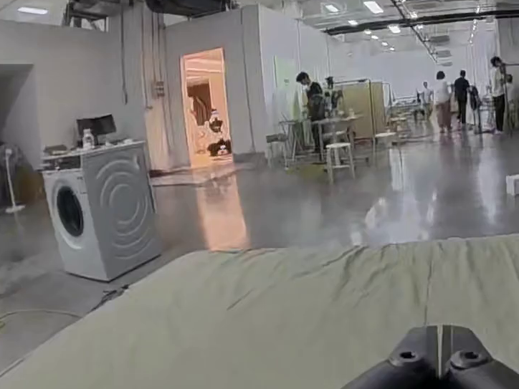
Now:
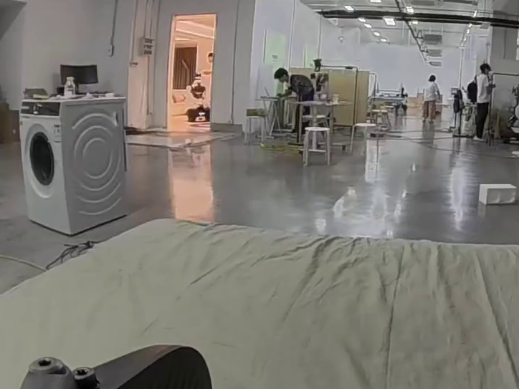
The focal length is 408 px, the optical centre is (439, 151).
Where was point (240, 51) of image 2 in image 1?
[251, 80]
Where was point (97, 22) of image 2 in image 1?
[106, 73]
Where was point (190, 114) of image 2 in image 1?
[211, 149]
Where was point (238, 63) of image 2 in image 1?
[251, 92]
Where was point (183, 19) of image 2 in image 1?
[191, 58]
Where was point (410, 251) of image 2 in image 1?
[439, 251]
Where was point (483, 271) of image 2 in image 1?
[513, 260]
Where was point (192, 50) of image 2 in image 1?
[204, 86]
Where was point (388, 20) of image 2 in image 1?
[393, 28]
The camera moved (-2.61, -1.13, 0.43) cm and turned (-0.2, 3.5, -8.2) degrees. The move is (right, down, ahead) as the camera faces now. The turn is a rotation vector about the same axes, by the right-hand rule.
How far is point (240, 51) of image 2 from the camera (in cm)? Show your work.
Match in image 1: (251, 80)
Lens distortion: too large to triangulate
Depth by eye ≈ 675.3 cm
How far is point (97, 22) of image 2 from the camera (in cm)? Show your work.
Match in image 1: (106, 73)
Lens distortion: too large to triangulate
Depth by eye ≈ 558.6 cm
